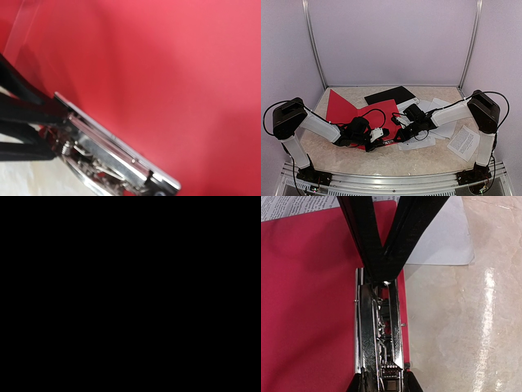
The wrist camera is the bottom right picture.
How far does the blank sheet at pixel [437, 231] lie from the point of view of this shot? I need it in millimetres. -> That's 135 millimetres.
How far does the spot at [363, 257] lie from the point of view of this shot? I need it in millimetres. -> That's 98 millimetres.
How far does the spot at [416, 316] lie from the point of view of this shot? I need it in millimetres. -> That's 114 millimetres.
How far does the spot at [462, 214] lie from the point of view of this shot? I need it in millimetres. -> That's 140 millimetres.
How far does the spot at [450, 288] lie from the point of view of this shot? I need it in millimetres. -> That's 118 millimetres.
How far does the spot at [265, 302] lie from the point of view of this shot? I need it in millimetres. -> That's 120 millimetres.
